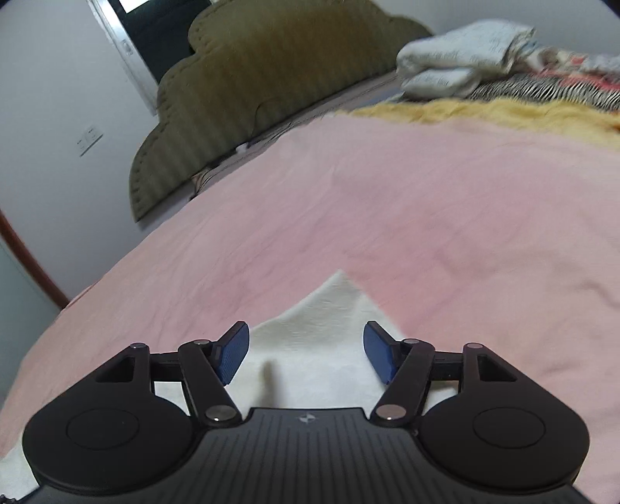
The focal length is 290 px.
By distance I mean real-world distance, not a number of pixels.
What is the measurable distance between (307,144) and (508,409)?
0.577 m

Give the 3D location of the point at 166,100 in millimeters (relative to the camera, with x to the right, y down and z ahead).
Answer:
(-659, -753, 1088)

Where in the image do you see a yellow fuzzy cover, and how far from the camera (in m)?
[484, 113], 0.340 m

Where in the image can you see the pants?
(329, 310)

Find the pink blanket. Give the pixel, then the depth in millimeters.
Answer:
[426,213], 224 millimeters

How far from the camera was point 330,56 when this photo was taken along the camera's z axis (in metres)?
1.232

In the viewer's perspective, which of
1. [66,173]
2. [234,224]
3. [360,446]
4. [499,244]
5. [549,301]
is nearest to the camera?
[360,446]

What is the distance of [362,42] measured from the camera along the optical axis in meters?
1.239

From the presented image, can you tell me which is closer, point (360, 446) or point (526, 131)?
point (360, 446)

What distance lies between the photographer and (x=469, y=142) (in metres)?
0.277

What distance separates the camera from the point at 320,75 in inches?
49.78

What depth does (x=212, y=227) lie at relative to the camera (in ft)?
1.470

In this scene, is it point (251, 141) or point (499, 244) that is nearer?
point (499, 244)

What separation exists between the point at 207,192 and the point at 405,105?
0.490 m

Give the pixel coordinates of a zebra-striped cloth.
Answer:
(543, 91)

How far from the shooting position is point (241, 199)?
0.481m

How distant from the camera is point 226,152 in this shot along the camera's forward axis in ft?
4.228

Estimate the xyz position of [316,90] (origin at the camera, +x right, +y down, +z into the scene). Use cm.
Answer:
(4.4, -87.2, 129.7)

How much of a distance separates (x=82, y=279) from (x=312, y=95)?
5.312 feet

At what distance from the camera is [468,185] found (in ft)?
0.730

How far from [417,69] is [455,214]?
2.170 ft
